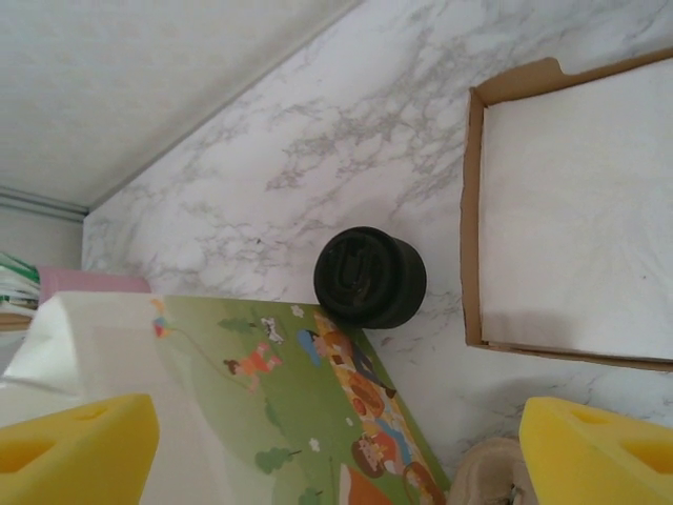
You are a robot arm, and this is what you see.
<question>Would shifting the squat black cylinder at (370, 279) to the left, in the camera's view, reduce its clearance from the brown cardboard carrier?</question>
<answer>no</answer>
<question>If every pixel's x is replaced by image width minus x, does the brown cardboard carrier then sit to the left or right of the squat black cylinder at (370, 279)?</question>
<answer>left</answer>
